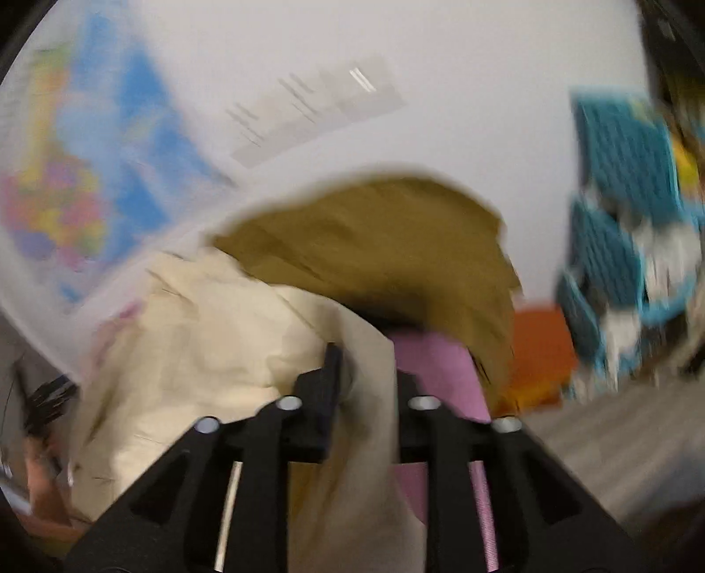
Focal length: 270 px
**Question:** Depth order question: does the spot at <399, 164> come after the spot at <343, 247> going away from the camera? Write 1 for yes and 0 for no.
**Answer:** 1

**Question:** depth of the spot at <418, 296>
[centimeters] Just the number.
**Answer:** 26

**Question:** Which one is less deep in the scene, the spot at <565, 333> or the spot at <432, 86>?
**Answer:** spot at <432, 86>

**Question:** I'd like to know the distance between the spot at <403, 68> and the spot at <432, 86>. [centimeters] Just the number.
**Answer:** 5

**Question:** So how far away from us is the spot at <192, 83> in this picture, in centimeters? Just the number.
**Answer:** 27

**Question:** Report the depth value at the spot at <403, 68>. [centimeters] Just the number.
**Answer:** 29

